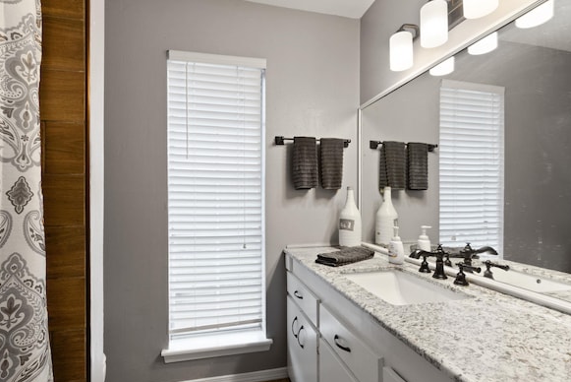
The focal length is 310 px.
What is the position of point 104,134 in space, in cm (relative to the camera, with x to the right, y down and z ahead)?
(-105, -33, 183)

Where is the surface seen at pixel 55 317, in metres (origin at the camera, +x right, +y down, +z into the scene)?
(-0.71, 0.39, 0.97)

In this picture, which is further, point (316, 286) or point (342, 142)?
point (342, 142)

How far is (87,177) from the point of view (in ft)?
3.32

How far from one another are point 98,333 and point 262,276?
1.02 m

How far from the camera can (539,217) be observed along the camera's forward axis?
1.01 m

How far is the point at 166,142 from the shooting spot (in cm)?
191

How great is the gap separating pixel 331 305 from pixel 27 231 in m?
1.07

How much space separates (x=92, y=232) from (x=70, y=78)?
50cm

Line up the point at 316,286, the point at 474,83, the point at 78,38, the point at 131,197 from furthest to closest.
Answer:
the point at 131,197
the point at 316,286
the point at 474,83
the point at 78,38

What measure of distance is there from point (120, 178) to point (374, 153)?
61.8 inches

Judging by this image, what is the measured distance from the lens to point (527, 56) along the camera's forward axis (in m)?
1.04

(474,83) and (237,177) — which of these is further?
(237,177)

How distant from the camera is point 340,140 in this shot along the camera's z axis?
2.06 meters

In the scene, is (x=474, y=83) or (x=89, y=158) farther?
(x=474, y=83)

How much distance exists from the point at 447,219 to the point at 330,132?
1005 millimetres

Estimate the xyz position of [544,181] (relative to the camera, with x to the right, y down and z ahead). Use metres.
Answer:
(0.84, -0.03, 0.98)

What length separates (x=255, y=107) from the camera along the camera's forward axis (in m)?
2.06

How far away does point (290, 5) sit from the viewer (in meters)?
2.05

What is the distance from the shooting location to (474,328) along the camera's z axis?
0.81 m

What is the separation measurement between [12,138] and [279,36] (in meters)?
1.68

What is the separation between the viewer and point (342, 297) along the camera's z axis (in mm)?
1187

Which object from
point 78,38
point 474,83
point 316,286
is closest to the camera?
point 78,38
